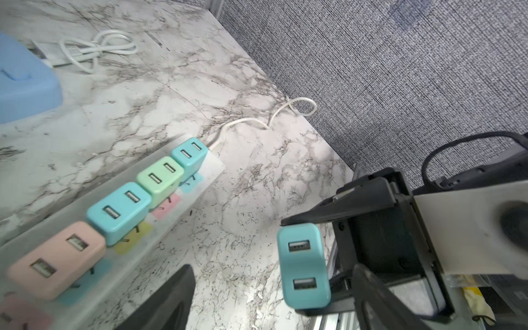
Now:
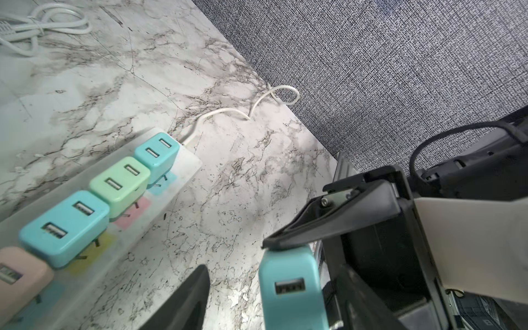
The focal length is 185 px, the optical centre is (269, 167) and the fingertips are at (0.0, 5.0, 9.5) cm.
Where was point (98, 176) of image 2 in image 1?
[143, 171]
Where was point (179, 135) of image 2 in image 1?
[205, 141]
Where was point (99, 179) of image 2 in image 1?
[144, 173]
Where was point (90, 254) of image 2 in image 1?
[131, 238]
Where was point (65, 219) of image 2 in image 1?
[118, 204]
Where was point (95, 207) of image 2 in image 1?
[141, 196]
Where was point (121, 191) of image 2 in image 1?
[161, 185]
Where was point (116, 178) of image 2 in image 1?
[157, 173]
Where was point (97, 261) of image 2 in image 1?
[136, 246]
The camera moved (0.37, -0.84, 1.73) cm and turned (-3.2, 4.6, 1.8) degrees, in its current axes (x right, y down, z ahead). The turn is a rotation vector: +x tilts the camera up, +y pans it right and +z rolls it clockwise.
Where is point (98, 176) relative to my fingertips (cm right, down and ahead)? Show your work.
In image 1: (143, 171)
Lens distortion: small
Without the rotation = (143, 171) rotated by (3.2, -4.6, -1.8) degrees = (120, 165)
Shift in x = 120 - 98 = 22 px
Pixels from centre = 120 - 269 = -149 px
Depth = (focal length * move right - pixels from centre * move ahead) / shift = (185 * 0.37 - (-149) * 1.73) / 22 = (68.45 - (-257.77)) / 22 = 326.22 / 22 = 14.8 cm
Right of the camera = (x - centre x) * depth / focal length = (98 - 269) * 14.8 / 185 = -13.7 cm
Down from the camera = (y - centre y) * depth / focal length = (176 - 167) * 14.8 / 185 = 0.7 cm
Offset = (right, down, depth) - fingertips = (-13.7, 0.7, 14.8) - (0.0, 5.0, 9.5) = (-13.7, -4.3, 5.3) cm
Would the fingertips close on that exact spot? no
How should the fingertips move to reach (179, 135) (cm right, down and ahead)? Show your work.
In image 1: (205, 141)
Lens distortion: small
Without the rotation = (205, 141) rotated by (3.2, -4.6, -1.8) degrees = (186, 132)
Shift in x = 186 - 179 = 7 px, too small to triangulate
Depth: about 29.0 cm
Right of the camera: about -14.2 cm
Down from the camera: about -4.8 cm
Offset = (right, down, depth) - fingertips = (-14.2, -4.8, 29.0) - (0.0, 5.0, 9.5) = (-14.2, -9.8, 19.5) cm
Would the fingertips close on that exact spot? no
